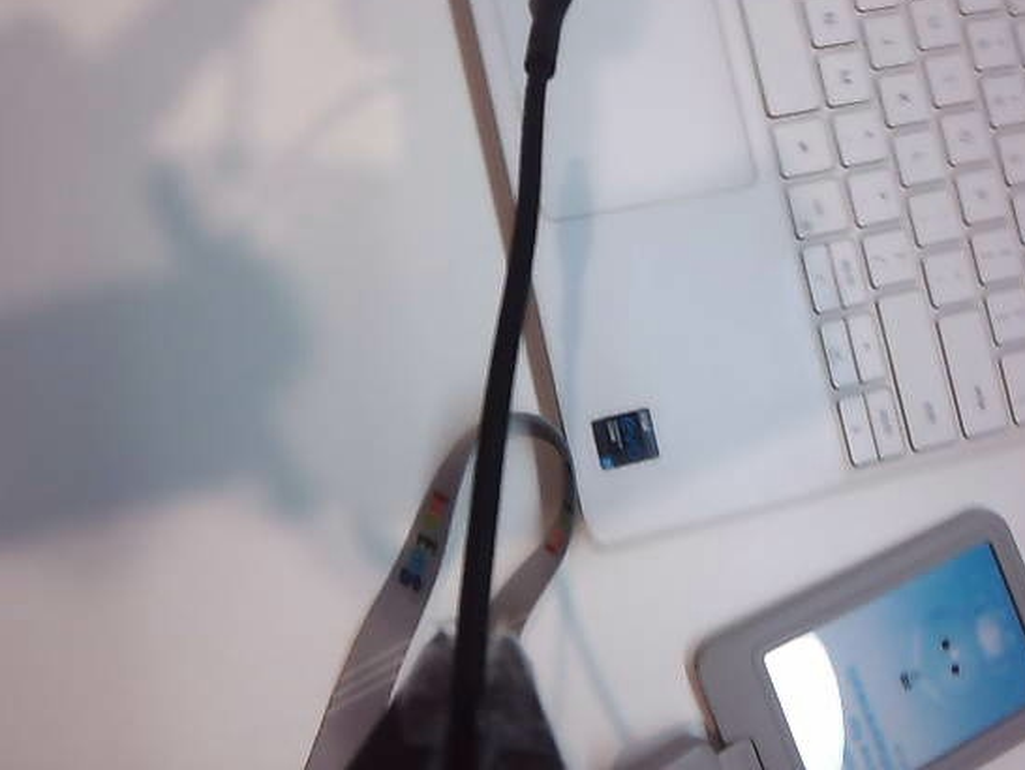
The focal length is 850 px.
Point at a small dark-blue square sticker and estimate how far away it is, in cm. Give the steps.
Position in the image: (626, 436)
Edges: (595, 445), (653, 432)
Apparent size = sqrt((653 - 595)^2 + (445 - 432)^2) = 59 px
Actual size: about 1.8 cm
Distance from the camera = focal length * actual size / apparent size = 850 * 1.8 / 59 = 25.9 cm
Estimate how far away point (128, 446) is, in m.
0.226
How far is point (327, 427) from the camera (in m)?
0.236
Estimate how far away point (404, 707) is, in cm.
8.2
